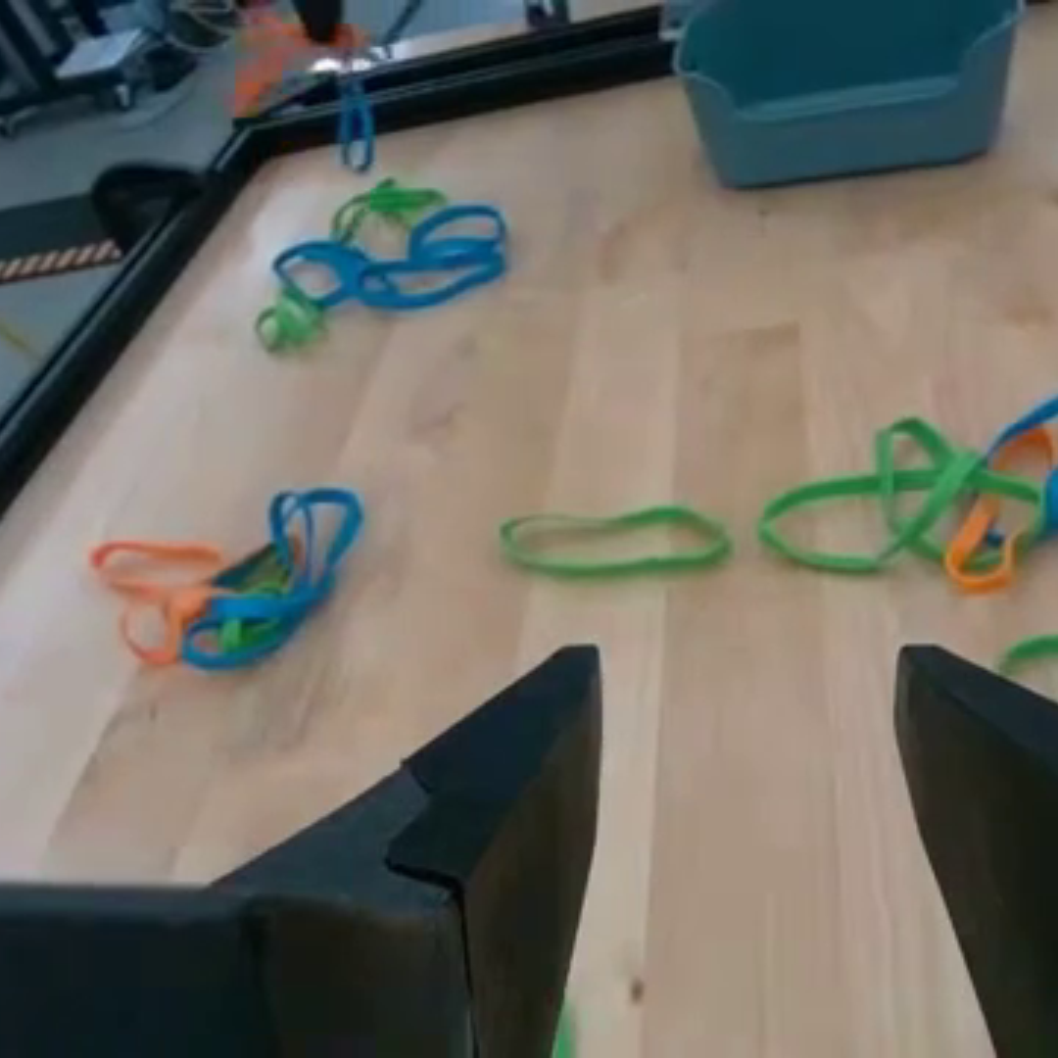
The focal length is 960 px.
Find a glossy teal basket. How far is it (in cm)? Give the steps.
Position in the image: (824, 113)
Edges: (689, 94), (1003, 94)
Apparent size = 1003 - 689 = 314 px
Actual size ≈ 13.9 cm
Distance = focal length × actual size / apparent size = 960 × 13.9 / 314 = 42.5 cm
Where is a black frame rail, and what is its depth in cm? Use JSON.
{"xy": [571, 60], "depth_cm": 59.4}
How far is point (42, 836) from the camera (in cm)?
28.6
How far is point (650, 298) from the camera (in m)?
0.419
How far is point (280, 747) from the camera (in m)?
0.290
